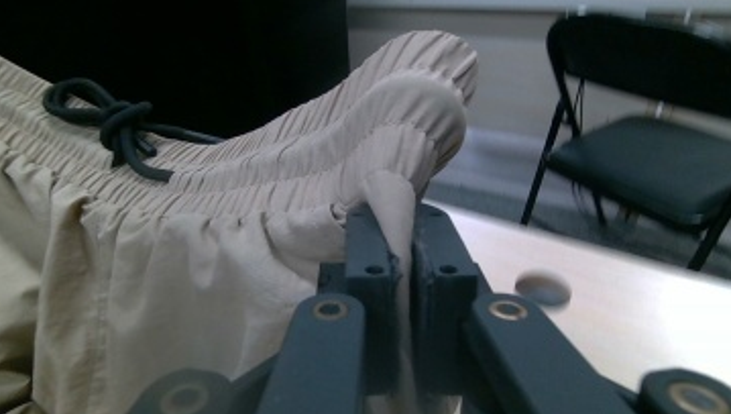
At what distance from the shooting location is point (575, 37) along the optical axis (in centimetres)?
96.7

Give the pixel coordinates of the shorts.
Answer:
[127, 294]

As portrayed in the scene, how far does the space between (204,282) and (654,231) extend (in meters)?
1.631

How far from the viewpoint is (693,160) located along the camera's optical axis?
1045 mm

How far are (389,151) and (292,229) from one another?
0.047 metres

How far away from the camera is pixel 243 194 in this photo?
0.576 ft

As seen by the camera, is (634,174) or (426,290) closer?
(426,290)

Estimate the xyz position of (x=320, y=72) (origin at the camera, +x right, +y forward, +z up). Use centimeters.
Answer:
(-17.7, 174.2, 52.8)

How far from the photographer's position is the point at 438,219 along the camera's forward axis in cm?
10.8

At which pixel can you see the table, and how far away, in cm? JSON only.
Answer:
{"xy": [636, 335], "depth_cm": 37.1}

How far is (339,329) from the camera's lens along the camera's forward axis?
0.066m

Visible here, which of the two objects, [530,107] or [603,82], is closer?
[603,82]

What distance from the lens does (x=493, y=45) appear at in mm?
1683

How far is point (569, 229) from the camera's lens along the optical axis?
1499mm

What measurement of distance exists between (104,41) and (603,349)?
4.320 feet

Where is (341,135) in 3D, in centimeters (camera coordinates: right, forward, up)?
(-0.8, 14.6, 2.3)

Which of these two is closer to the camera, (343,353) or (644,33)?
(343,353)

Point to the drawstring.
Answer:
(113, 121)

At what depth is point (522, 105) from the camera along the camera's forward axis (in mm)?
1724

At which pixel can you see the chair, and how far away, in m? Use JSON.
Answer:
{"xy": [666, 141], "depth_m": 1.130}

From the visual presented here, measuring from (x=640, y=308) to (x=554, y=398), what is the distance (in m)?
0.413
